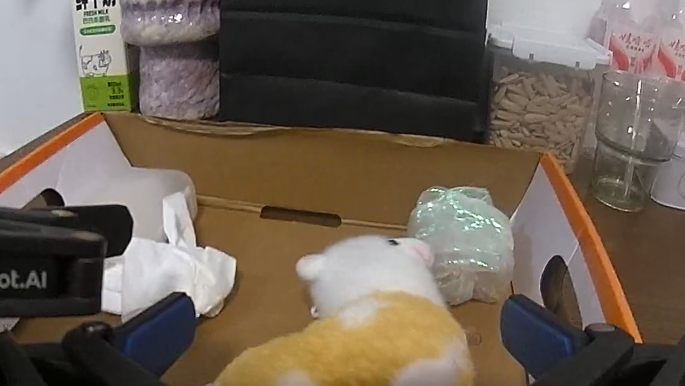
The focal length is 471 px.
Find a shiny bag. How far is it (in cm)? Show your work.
Pixel: (460, 242)
Opposite edges: (456, 186), (466, 301)
Size in pixels = √((466 - 456)² + (301 - 186)²) = 115 px
True size ≈ 6.2 cm
Depth = focal length × true size / size in pixels = 471 × 6.2 / 115 = 25.4 cm
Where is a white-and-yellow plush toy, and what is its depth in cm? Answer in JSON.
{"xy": [349, 356], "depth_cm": 15.5}
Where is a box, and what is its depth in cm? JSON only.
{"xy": [590, 239], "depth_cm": 20.1}
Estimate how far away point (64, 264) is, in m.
0.092
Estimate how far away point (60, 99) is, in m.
0.681
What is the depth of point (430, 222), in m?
0.246
